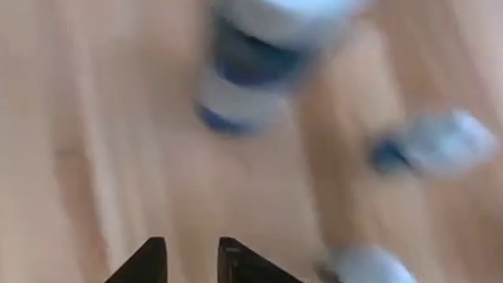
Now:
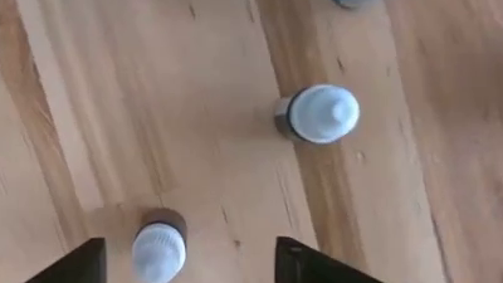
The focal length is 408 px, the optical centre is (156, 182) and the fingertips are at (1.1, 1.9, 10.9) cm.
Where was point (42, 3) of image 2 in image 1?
[111, 147]
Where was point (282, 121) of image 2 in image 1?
[327, 272]
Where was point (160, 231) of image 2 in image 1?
out of view
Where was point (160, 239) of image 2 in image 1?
out of view
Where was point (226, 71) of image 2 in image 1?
[275, 220]
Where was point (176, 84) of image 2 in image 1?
[224, 226]
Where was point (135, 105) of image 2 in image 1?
[185, 241]
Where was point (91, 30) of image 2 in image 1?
[153, 174]
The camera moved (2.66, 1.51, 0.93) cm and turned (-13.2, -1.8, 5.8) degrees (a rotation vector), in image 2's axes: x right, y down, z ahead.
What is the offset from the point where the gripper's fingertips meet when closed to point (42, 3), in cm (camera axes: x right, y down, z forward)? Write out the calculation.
Match in image 1: (111, 147)
Lens distortion: small
With the camera's turn undone = (111, 147) rotated by (13.2, 1.8, -5.8) degrees = (114, 53)
Parallax in x = 114 - 42 = 72 px
Pixels from centre = 114 - 156 = -42 px
Depth = (focal length * move right - pixels from centre * move ahead) / parallax = (408 * 2.66 - (-42) * 0.93) / 72 = (1085.28 - (-39.06)) / 72 = 1124.34 / 72 = 15.6 cm
Right of the camera = (x - centre x) * depth / focal length = (42 - 156) * 15.6 / 408 = -4.4 cm
Down from the camera = (y - centre y) * depth / focal length = (3 - 182) * 15.6 / 408 = -6.8 cm
From the fingertips = (right, down, depth) - fingertips = (-4.4, -6.8, 15.6) - (1.1, 1.9, 10.9) = (-5.5, -8.7, 4.7) cm
Between the fingers? no
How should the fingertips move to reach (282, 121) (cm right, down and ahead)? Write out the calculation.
Match in image 1: (327, 272)
Lens distortion: small
With the camera's turn undone = (327, 272) rotated by (13.2, 1.8, -5.8) degrees = (342, 159)
Parallax in x = 342 - 282 = 60 px
Pixels from centre = 342 - 156 = 186 px
Depth = (focal length * move right - pixels from centre * move ahead) / parallax = (408 * 2.66 - 186 * 0.93) / 60 = (1085.28 - 172.98) / 60 = 912.3 / 60 = 15.2 cm
Right of the camera = (x - centre x) * depth / focal length = (282 - 156) * 15.2 / 408 = 4.7 cm
Down from the camera = (y - centre y) * depth / focal length = (121 - 182) * 15.2 / 408 = -2.3 cm
From the fingertips = (right, down, depth) - fingertips = (4.7, -2.3, 15.2) - (1.1, 1.9, 10.9) = (3.6, -4.2, 4.3) cm
Between the fingers? no
